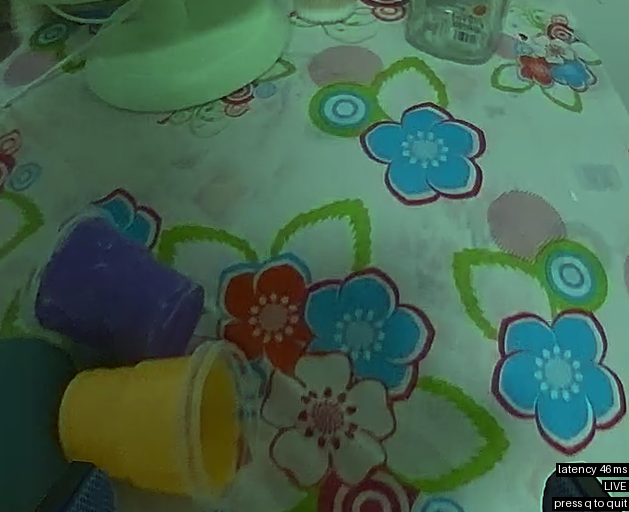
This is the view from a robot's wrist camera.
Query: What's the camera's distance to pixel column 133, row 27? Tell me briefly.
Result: Approximately 0.443 m.
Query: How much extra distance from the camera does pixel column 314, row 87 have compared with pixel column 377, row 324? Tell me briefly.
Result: Around 0.109 m deeper.
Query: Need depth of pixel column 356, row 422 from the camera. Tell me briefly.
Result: 0.286 m or so.
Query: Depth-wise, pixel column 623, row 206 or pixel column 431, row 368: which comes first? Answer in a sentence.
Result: It looks like pixel column 431, row 368 is nearer.
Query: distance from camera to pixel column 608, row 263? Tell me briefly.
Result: 0.331 m from the camera.
